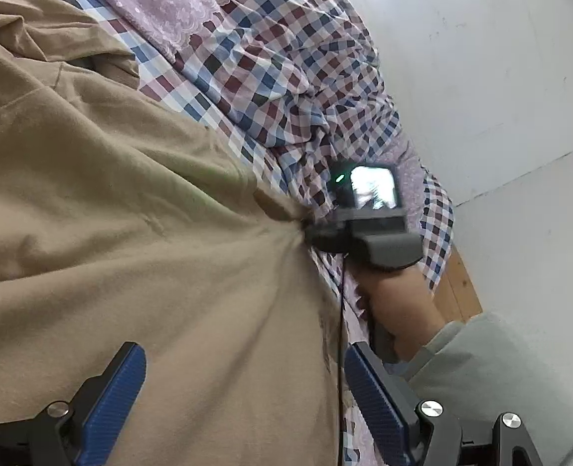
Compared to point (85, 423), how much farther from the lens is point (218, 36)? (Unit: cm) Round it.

From the camera, point (218, 36) is more distant than point (85, 423) by 34 cm.

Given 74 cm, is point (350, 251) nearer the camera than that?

Yep.

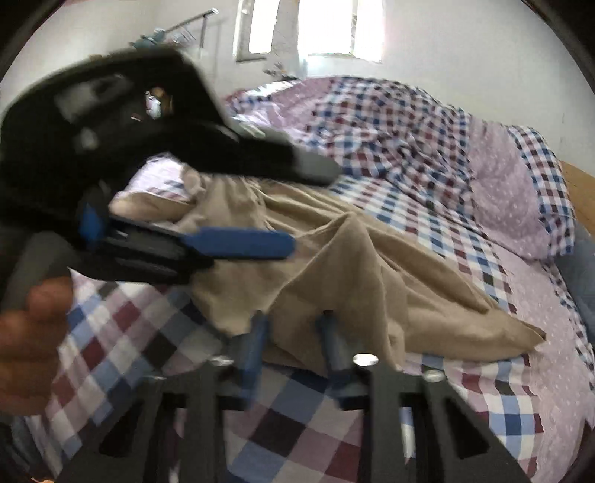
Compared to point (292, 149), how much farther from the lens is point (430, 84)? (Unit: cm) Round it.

From the camera, point (430, 84) is more distant than point (292, 149) by 66 cm.

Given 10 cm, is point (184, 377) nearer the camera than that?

Yep.

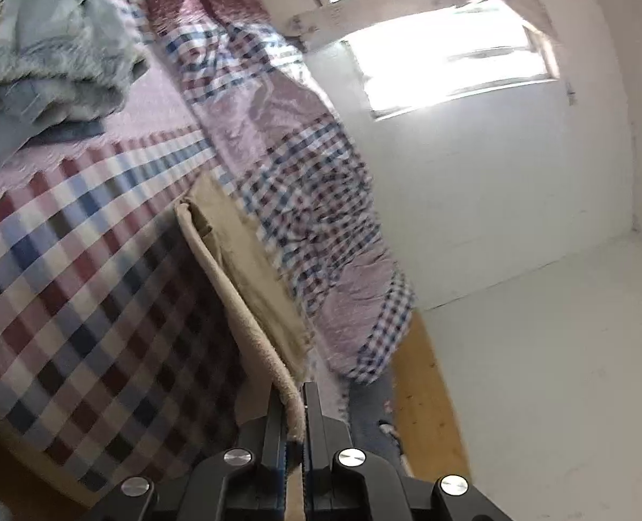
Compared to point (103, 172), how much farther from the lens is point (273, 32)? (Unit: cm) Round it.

From the camera, point (273, 32) is more distant than point (103, 172) by 67 cm.

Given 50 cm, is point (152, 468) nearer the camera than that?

Yep.

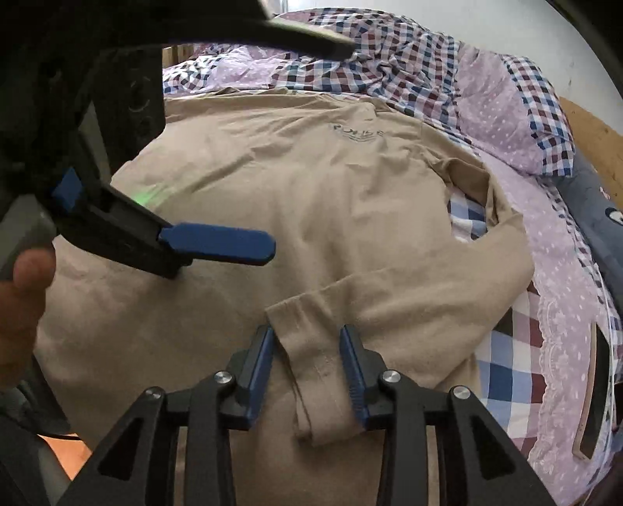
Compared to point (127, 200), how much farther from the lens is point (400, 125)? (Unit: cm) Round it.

From the camera, point (400, 125) is more distant than point (127, 200) by 24 cm.

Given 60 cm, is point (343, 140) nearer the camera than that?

Yep.

